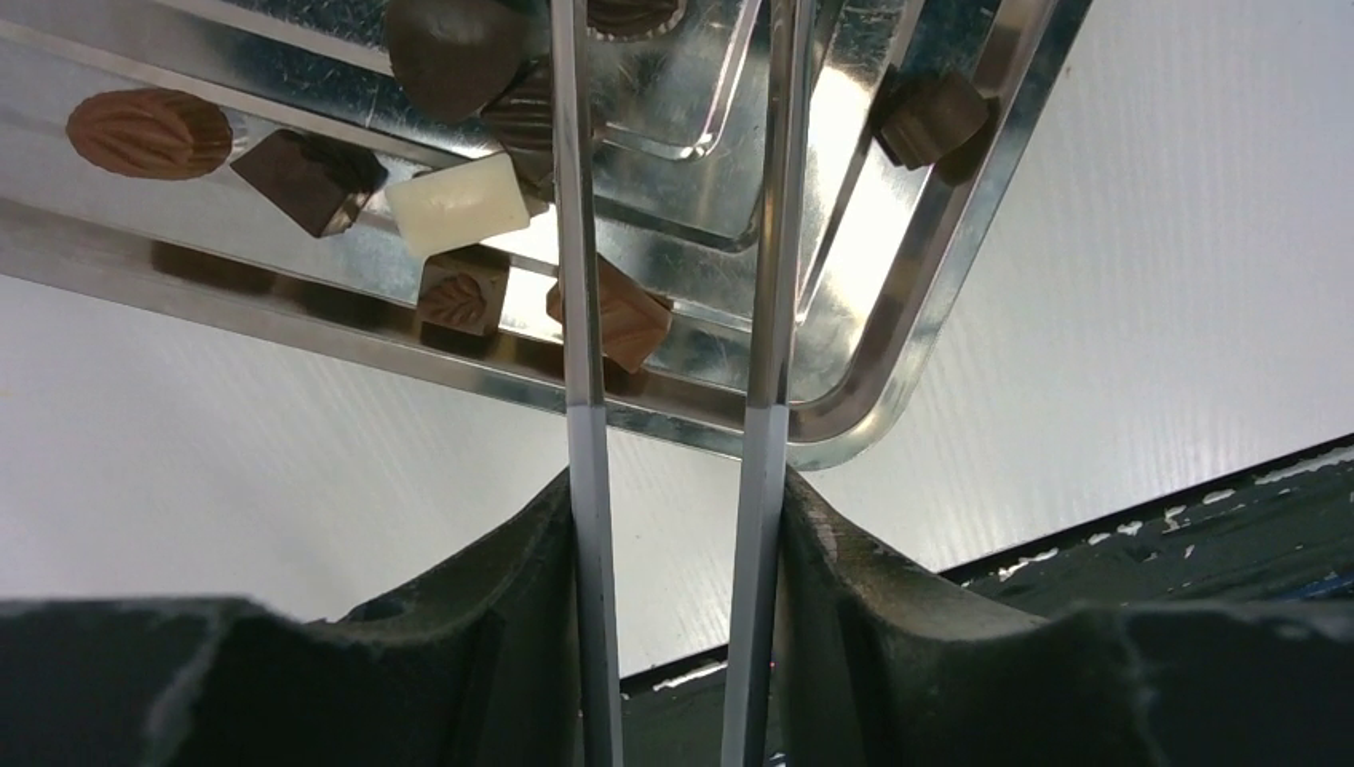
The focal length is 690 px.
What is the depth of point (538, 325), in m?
0.221
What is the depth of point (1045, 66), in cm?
19.0
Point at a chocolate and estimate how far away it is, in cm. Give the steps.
Position in the image: (147, 131)
Edge pixels: (149, 88), (149, 178)
Size in pixels = 178 − 88 = 90 px
True size ≈ 2.3 cm
Distance from the camera = focal length × true size / size in pixels = 690 × 2.3 / 90 = 17.6 cm
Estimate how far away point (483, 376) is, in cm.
21.6
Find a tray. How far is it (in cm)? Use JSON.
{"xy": [275, 56], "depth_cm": 18.8}
